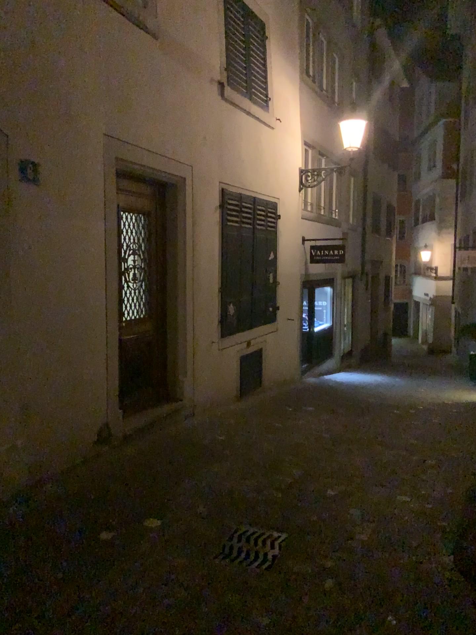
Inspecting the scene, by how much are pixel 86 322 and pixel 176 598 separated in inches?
98.9

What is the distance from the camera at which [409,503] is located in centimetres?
386

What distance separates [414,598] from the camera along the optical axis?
2.70 m

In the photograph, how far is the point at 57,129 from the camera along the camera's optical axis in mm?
4066

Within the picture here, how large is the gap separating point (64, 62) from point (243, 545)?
3.77 m

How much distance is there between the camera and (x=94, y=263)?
4625 millimetres

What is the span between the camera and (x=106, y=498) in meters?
3.92

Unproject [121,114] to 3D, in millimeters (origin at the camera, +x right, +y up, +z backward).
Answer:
(-1064, 1807, -4852)

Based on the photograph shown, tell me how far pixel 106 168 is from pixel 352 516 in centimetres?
350

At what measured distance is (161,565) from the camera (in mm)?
3049

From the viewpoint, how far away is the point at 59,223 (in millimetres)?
4152

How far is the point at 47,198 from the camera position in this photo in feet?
13.1

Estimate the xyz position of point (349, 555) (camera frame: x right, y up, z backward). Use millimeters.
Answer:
(669, -1456, -3133)

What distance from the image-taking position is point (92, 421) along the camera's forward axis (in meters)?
4.75

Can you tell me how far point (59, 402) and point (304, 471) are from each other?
7.04ft

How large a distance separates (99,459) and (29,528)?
48.9 inches

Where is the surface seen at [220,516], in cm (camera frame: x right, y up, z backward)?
(-12, -144, -371)

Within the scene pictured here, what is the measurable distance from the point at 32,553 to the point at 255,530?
4.55 ft
